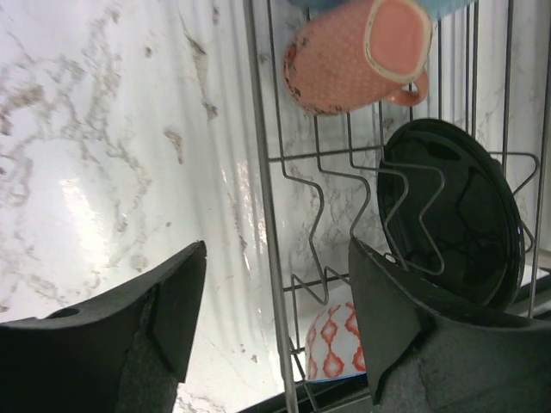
For this image, is the camera closer to the spot at (139,251) or not, when compared with the spot at (337,68)?

No

Could you estimate how far the spot at (535,311) is from the camera?

408 mm, roughly.

Do you think the spot at (358,264) or the spot at (196,22) is closer to the camera?

The spot at (358,264).

The spot at (439,395) and the spot at (498,298): which is further from the camera?

The spot at (498,298) is the more distant one.

